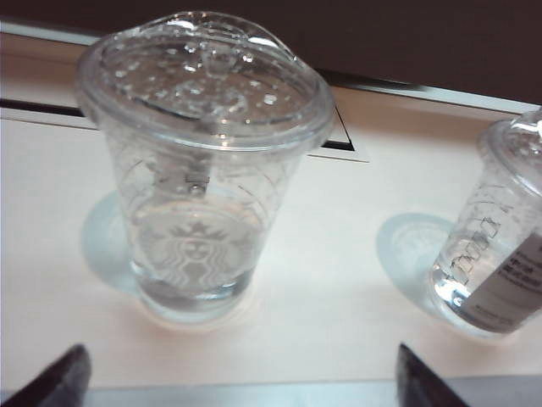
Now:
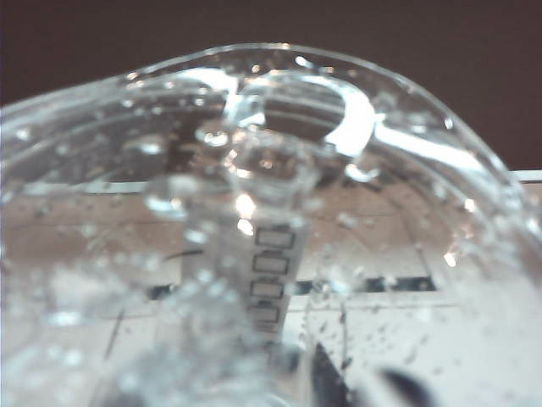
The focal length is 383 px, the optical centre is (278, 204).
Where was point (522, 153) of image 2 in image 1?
[436, 73]
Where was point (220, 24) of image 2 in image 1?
out of view
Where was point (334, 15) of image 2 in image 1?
out of view
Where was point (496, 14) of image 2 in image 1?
out of view
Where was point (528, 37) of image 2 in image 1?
out of view
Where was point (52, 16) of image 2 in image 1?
out of view
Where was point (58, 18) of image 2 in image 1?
out of view
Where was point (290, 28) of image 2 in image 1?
out of view
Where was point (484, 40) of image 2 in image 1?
out of view
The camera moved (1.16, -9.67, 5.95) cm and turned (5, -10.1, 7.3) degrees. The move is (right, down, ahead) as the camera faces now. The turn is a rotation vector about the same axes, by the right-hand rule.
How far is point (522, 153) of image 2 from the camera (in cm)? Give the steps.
In image 1: (436, 73)
Lens distortion: small
Corrected for the turn = (436, 73) rotated by (-5, 10.1, -7.3) degrees = (498, 75)
Shift in y = 75 − 153 = -78 px
Pixels from centre = 75 − 204 = -129 px
Depth = (focal length × move down − pixels from centre × move ahead) ÷ shift = (383 × (-9.67) − (-129) × 5.95) ÷ (-78) = (-3703.61 − (-767.55)) ÷ (-78) = -2936.06 ÷ (-78) = 37.6 cm
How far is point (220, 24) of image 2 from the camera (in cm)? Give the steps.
In image 1: out of view, so can't triangulate
Estimated depth ≈ 29.0 cm
